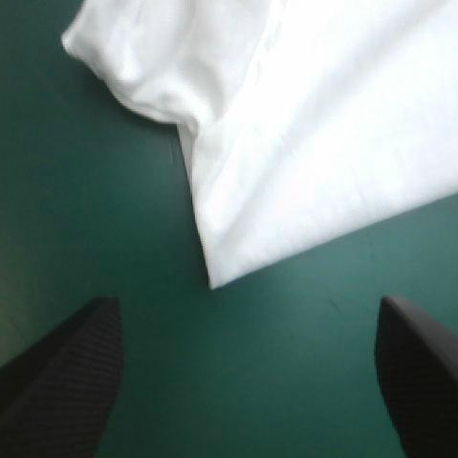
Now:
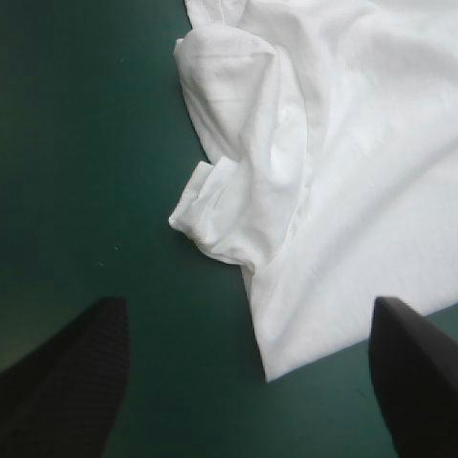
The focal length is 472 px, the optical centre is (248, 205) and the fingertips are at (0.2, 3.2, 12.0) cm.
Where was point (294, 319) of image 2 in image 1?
[251, 204]
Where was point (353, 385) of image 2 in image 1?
[323, 293]
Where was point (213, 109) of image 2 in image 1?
out of view
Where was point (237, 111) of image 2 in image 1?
out of view
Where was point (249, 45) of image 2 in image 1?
out of view
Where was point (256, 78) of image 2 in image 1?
out of view
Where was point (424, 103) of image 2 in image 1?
out of view
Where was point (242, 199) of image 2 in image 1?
[180, 12]
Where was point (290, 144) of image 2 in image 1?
out of view
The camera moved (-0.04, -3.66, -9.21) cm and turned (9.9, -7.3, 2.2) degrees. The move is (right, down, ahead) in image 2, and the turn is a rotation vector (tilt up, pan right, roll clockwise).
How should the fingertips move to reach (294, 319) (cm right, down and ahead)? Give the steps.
Same point in image 1: (251, 204)
Lens distortion: small
Corrected for the turn = (251, 204) rotated by (-9.9, 7.3, -2.2) degrees = (314, 286)
Shift in y = 286 - 319 = -33 px
Pixels from centre = 286 - 205 = 81 px
Depth = (focal length * move down - pixels from centre * move ahead) / shift = (472 * (-3.66) - 81 * (-9.21)) / (-33) = (-1727.52 - (-746.01)) / (-33) = -981.51 / (-33) = 29.7 cm
Right of the camera = (x - centre x) * depth / focal length = (294 - 248) * 29.7 / 472 = 2.9 cm
Down from the camera = (y - centre y) * depth / focal length = (319 - 205) * 29.7 / 472 = 7.2 cm
Offset = (right, down, depth) - fingertips = (2.9, 7.2, 29.7) - (0.2, 3.2, 12.0) = (2.7, 4.0, 17.7) cm
If I closed now, would that point be between the fingertips? no
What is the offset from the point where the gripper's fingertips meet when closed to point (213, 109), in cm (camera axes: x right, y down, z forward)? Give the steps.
Same point in image 1: out of view, so can't triangulate
Depth by eye ≈ 30.3 cm
Right of the camera = (x - centre x) * depth / focal length = (213 - 248) * 30.3 / 472 = -2.2 cm
Down from the camera = (y - centre y) * depth / focal length = (109 - 205) * 30.3 / 472 = -6.2 cm
Offset = (right, down, depth) - fingertips = (-2.2, -6.2, 30.3) - (0.2, 3.2, 12.0) = (-2.4, -9.4, 18.3) cm
If I closed now, would that point be between the fingertips? no
